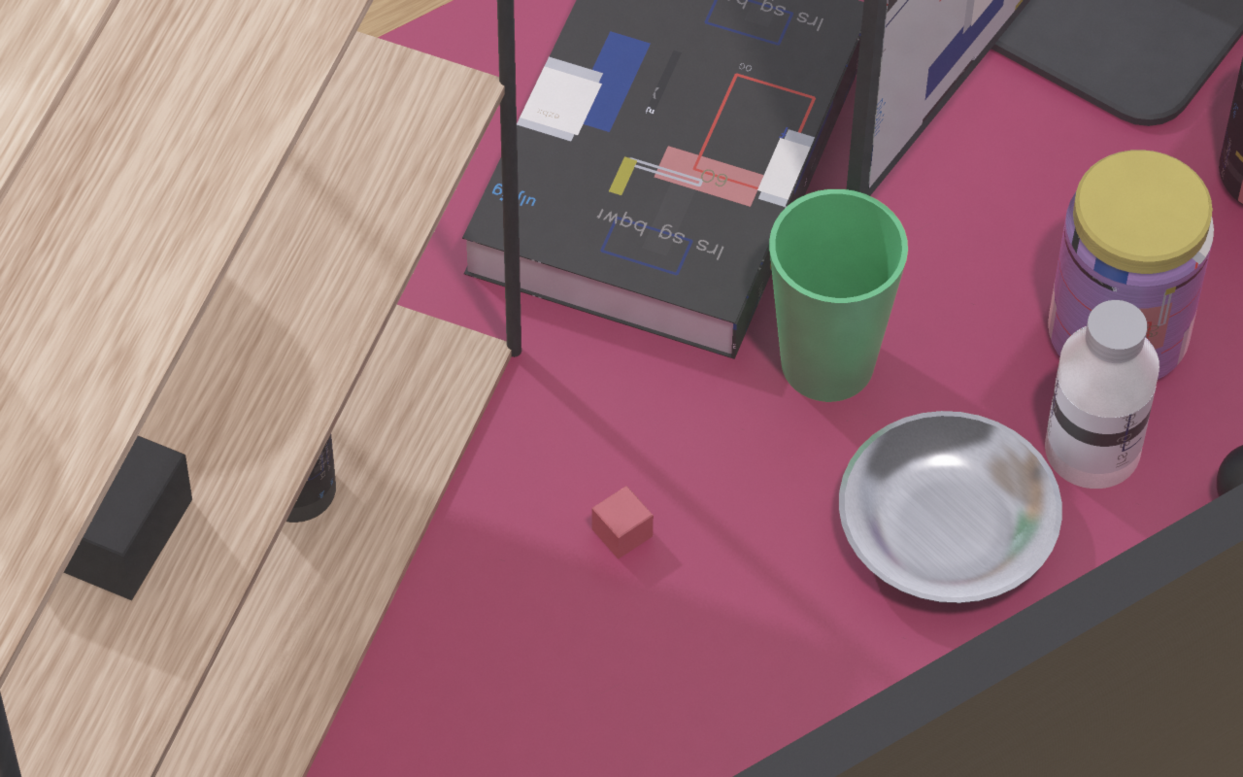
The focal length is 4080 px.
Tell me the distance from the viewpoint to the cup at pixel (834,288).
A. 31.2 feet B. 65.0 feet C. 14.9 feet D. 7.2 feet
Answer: D
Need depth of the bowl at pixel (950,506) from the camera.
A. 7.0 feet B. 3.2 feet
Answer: A
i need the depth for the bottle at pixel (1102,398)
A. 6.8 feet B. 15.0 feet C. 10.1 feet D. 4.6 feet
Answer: A
